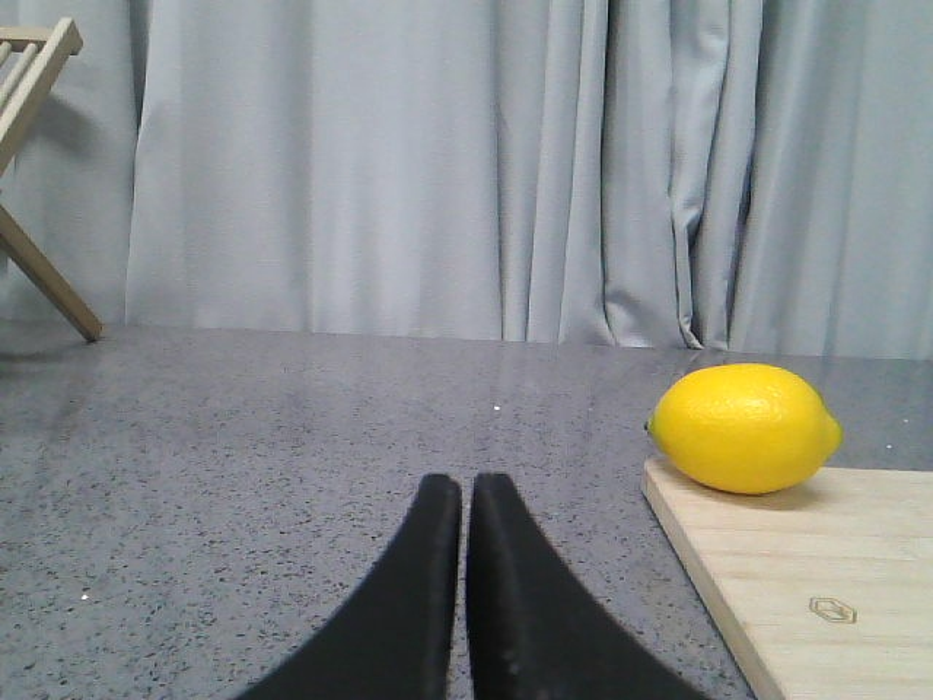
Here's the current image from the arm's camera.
### How far in the gripper's pointing direction does the lemon lie beyond the fingertips in cm? Return JSON.
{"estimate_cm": 21.0}

### is the lemon more right than the gripper fingers
Return JSON.
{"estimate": true}

